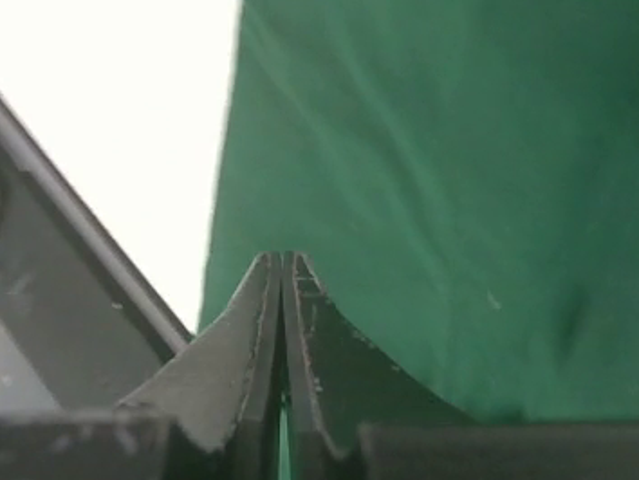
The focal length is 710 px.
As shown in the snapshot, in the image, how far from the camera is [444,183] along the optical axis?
22.3cm

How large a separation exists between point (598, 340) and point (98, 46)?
24.1 cm

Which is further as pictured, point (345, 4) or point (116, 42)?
point (116, 42)

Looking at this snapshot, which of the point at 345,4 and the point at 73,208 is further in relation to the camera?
the point at 73,208

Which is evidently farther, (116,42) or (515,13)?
(116,42)

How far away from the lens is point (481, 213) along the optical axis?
0.219 metres

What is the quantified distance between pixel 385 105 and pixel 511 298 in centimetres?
7.2

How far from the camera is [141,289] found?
1.194 feet

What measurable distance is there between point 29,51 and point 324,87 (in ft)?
0.630

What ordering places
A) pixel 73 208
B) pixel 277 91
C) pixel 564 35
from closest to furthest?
pixel 564 35 → pixel 277 91 → pixel 73 208

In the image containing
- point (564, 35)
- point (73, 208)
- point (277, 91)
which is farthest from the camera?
point (73, 208)

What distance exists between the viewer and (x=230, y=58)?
267mm

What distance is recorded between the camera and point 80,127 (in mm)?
346

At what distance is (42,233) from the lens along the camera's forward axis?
40.6cm

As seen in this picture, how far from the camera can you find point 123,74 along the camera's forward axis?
311 millimetres

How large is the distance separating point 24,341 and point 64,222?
132 mm

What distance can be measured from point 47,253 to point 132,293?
0.248 feet

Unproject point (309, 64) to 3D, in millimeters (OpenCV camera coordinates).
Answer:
(-4, -61, 242)

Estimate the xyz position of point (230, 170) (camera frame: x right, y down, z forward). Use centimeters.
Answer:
(-3.7, -2.9, 28.9)

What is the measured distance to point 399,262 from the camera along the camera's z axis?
0.806 ft

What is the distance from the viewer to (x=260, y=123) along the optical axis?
0.877 ft

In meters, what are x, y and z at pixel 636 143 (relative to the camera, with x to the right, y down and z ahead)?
(0.083, -0.025, 0.186)

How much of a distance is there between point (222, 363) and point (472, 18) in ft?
0.478
